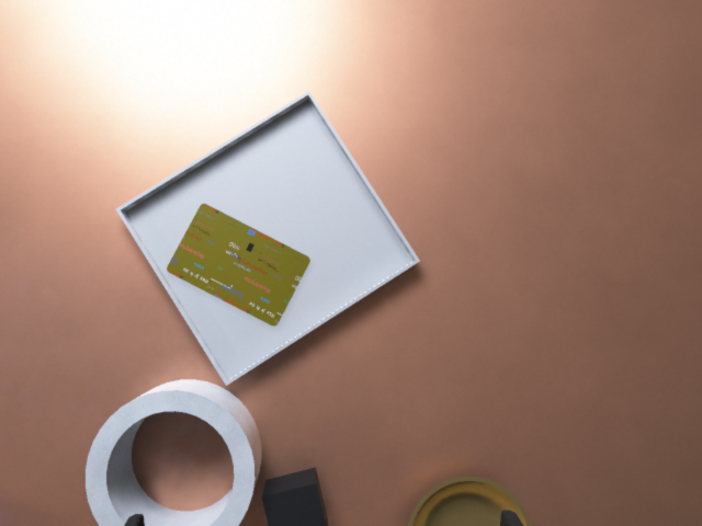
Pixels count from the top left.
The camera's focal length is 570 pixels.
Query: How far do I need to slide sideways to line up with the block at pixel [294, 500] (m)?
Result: left 0.017 metres
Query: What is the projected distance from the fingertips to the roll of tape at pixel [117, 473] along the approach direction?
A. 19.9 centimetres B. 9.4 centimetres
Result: A. 19.9 centimetres
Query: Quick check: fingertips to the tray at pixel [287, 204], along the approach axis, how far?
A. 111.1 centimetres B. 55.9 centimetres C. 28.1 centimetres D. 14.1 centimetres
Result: C. 28.1 centimetres
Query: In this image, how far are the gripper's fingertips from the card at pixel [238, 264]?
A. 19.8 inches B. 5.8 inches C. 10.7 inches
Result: C. 10.7 inches
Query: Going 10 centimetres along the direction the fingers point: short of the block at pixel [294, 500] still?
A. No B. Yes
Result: B. Yes
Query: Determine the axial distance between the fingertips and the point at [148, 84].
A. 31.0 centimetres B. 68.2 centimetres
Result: A. 31.0 centimetres
